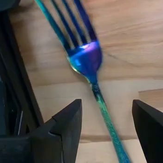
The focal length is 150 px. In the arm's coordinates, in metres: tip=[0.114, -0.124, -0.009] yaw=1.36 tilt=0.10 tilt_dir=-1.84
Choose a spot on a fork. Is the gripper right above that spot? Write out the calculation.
Fork: at (86, 61)
Going straight down, the gripper lands at: (111, 101)
Gap right in the image ≈ -0.018 m
Gap up in the image ≈ 0.032 m
Image right, in the arm's axes = (cos(yaw), sin(yaw)) = (cos(1.36), sin(1.36)) = (0.209, 0.978)
Image up, in the arm's axes = (-sin(yaw), cos(yaw)) = (-0.978, 0.209)
Move = gap right × image right + gap up × image up = -0.018 × (0.209, 0.978) + 0.032 × (-0.978, 0.209) = (-0.035, -0.011) m
Target = tip + move = (0.114, -0.124) + (-0.035, -0.011) = (0.079, -0.135) m
Distance to move = √((-0.035)² + (-0.011)²) = 0.037 m
Lined up (within 0.02 m)? 0.037 ≥ 0.02, so no
